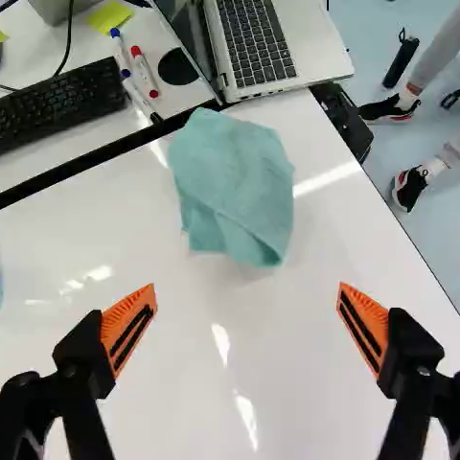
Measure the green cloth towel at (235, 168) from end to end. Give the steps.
Real span ≈ 19.9 cm
Edge pixels: (212, 251), (249, 122)
Span in pixels = sqrt((249 - 212)^2 + (251 - 122)^2) = 134 px
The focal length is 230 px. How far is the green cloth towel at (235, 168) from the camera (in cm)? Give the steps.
Distance = focal length * real span / span in pixels = 230 * 19.9 / 134 = 34.2 cm
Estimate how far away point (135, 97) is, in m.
0.399
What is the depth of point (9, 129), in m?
0.381
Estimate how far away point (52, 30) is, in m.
0.477
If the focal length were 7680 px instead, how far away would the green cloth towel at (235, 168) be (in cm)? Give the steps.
Distance = focal length * real span / span in pixels = 7680 * 19.9 / 134 = 1140.5 cm
